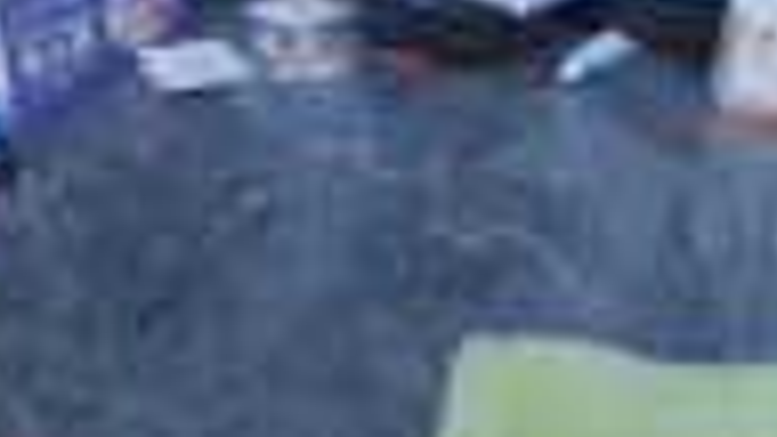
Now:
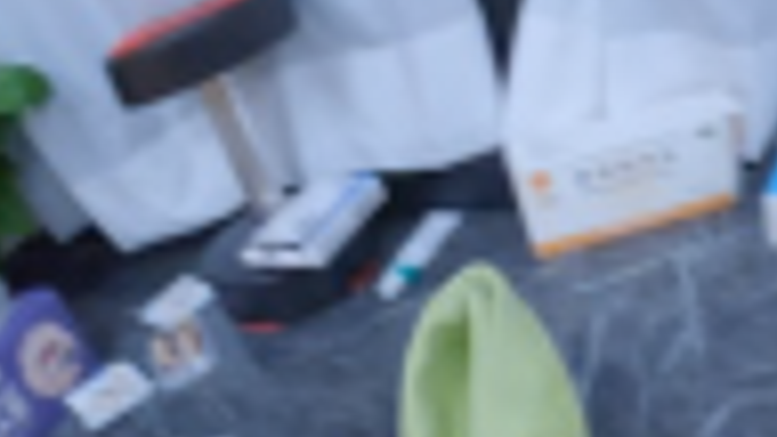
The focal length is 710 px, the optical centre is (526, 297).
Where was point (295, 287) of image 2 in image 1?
[476, 28]
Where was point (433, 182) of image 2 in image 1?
[632, 0]
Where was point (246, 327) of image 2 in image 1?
[385, 53]
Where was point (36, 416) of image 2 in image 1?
[97, 59]
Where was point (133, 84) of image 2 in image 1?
out of view
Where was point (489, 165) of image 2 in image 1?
[697, 7]
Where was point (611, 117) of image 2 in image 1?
out of view
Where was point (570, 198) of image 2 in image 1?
out of view
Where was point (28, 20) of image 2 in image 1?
out of view
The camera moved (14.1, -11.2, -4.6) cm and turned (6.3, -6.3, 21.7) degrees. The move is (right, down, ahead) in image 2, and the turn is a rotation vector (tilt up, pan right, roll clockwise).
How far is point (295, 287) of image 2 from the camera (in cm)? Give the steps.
In image 1: (476, 28)
Lens distortion: too large to triangulate
Depth ≈ 54.0 cm
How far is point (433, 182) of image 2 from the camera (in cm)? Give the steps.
In image 1: (632, 0)
Lens distortion: too large to triangulate
Depth ≈ 61.4 cm
